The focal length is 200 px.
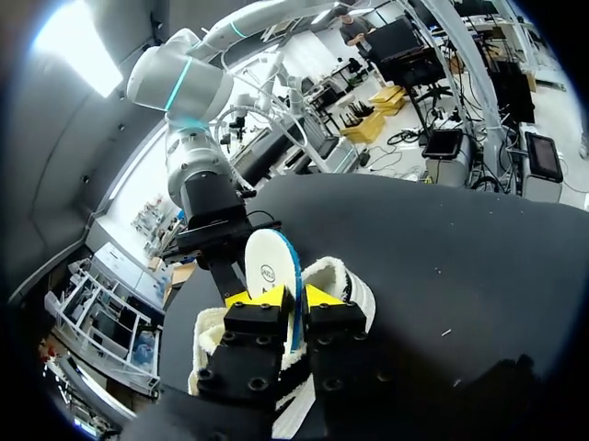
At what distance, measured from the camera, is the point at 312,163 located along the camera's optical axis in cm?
179.7

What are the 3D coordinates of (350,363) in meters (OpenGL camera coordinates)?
(0.018, -0.050, -0.050)

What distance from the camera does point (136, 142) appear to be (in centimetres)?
312.7

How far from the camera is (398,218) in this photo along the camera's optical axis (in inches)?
7.74

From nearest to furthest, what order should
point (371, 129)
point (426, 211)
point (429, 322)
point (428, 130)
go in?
point (429, 322), point (426, 211), point (428, 130), point (371, 129)

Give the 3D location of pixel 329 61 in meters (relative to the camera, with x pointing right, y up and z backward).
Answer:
(1.020, 4.732, -4.486)

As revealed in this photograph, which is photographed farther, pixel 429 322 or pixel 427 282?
pixel 427 282

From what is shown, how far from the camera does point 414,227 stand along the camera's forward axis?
0.17 meters

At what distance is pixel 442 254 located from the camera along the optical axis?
5.27 inches

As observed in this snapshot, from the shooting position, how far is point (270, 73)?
108.2cm

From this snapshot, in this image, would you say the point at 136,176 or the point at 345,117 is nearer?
the point at 345,117

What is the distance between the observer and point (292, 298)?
105 millimetres

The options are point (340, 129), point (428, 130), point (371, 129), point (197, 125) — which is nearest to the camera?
point (197, 125)

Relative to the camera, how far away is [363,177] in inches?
11.50

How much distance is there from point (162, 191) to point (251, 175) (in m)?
3.74

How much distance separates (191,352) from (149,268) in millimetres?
4034

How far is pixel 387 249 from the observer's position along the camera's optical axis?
0.598 feet

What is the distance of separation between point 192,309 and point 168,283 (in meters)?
1.24

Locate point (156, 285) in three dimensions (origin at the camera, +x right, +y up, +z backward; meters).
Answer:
(-2.966, -1.480, -3.164)

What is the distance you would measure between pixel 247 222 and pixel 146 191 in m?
4.80

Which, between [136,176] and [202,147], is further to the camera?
[136,176]

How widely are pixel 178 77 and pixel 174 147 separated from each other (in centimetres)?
10.6

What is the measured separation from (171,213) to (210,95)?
179.05 inches
